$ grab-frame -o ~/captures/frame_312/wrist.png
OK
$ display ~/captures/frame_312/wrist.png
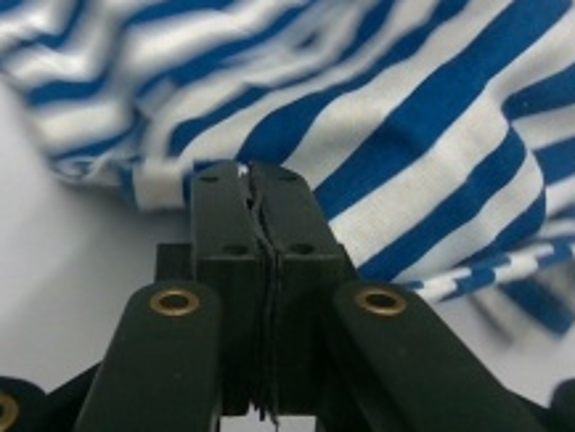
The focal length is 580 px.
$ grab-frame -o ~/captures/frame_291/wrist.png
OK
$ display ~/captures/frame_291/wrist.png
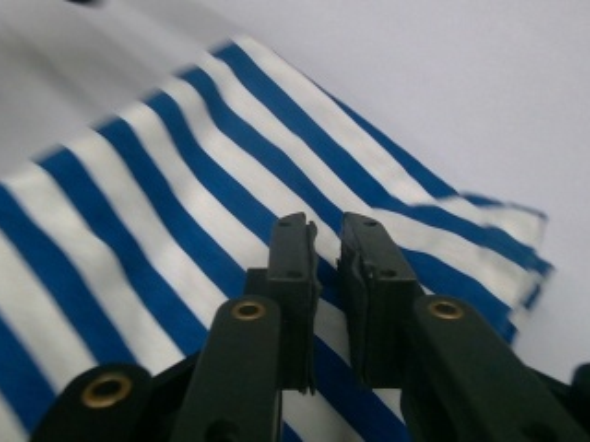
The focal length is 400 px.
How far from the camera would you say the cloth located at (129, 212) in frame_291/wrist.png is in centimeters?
Looks like 12.4 cm.
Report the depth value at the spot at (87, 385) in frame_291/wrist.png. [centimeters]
5.5 cm or so.
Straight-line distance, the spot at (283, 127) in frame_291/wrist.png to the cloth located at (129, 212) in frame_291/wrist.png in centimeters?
6.1 cm or so.
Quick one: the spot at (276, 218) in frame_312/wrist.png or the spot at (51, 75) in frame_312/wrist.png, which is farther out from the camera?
That would be the spot at (51, 75) in frame_312/wrist.png.
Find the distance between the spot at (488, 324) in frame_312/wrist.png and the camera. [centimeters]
The depth is 16.5 cm.
